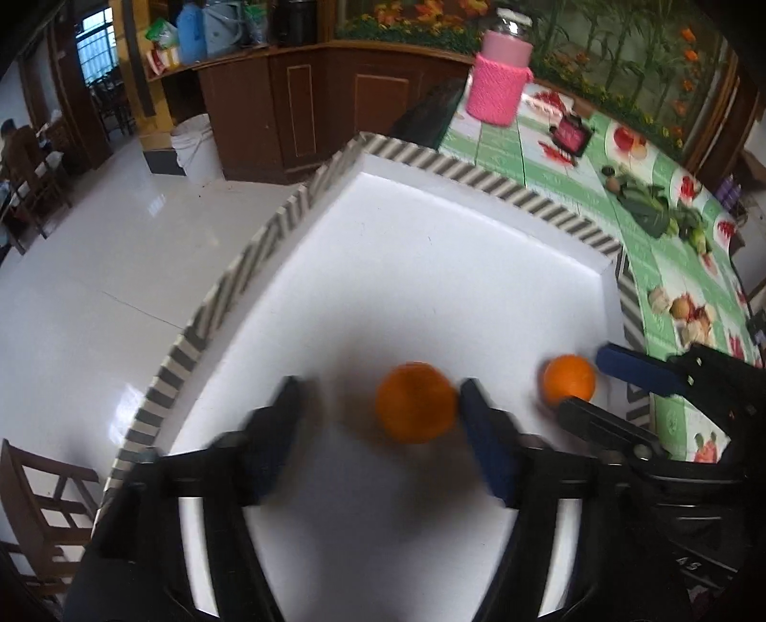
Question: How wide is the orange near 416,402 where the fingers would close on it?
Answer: 0.032 m

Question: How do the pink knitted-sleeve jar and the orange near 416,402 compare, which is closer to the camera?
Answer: the orange

